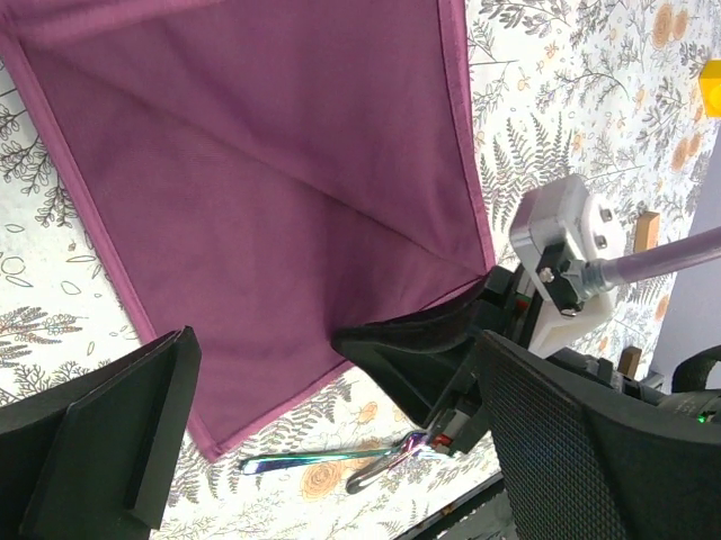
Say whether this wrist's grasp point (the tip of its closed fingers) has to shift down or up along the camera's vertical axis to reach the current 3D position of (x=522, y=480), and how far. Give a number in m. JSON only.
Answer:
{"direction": "down", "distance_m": 0.028}

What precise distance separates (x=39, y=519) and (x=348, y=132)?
24.6cm

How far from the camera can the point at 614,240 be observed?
0.20m

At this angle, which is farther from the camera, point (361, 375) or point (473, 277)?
point (473, 277)

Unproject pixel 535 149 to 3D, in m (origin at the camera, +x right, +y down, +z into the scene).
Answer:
(0.146, -0.101, 0.410)

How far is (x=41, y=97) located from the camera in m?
0.18

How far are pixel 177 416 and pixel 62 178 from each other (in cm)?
12.8

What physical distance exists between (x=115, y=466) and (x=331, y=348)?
23.1 centimetres

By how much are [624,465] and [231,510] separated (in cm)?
29.6

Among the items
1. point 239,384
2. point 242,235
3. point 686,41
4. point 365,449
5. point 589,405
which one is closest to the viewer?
point 589,405

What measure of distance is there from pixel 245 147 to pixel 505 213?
0.799ft

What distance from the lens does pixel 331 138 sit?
10.88 inches

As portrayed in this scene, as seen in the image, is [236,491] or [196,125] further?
[236,491]

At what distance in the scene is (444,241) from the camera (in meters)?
0.36

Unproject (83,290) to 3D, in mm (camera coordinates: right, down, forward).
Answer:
(-126, 10, 215)

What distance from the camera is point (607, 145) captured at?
48.6cm

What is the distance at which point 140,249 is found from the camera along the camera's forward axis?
224 millimetres

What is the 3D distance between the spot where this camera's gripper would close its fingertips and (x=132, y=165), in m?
0.13

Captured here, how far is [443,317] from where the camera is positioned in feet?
0.86

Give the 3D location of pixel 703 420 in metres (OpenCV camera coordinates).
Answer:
(0.120, 0.053, 0.172)

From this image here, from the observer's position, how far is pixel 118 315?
22.8 cm

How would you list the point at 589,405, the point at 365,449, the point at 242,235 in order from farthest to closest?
the point at 365,449, the point at 242,235, the point at 589,405

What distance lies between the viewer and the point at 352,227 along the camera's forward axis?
30.4 cm

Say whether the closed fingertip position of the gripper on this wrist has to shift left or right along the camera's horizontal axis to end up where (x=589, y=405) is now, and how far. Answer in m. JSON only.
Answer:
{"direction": "right", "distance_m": 0.049}

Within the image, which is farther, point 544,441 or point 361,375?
point 361,375

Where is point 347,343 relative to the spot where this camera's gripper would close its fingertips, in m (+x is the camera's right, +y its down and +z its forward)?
(0.000, 0.026, 0.152)

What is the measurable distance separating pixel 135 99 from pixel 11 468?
0.594ft
